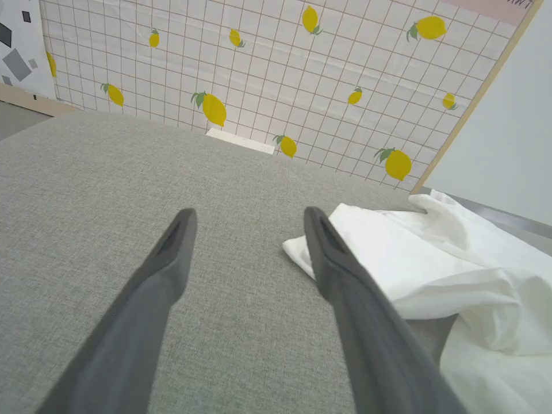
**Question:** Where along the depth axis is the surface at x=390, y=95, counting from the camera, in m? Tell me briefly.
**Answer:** From the viewpoint of this photo, the surface at x=390, y=95 is 0.780 m away.

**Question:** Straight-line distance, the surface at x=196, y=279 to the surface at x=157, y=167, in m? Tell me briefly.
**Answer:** The straight-line distance between the surface at x=196, y=279 and the surface at x=157, y=167 is 0.146 m.

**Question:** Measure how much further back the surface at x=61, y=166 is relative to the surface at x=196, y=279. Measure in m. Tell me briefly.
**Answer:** Depth-wise, the surface at x=61, y=166 exceeds the surface at x=196, y=279 by 0.055 m.

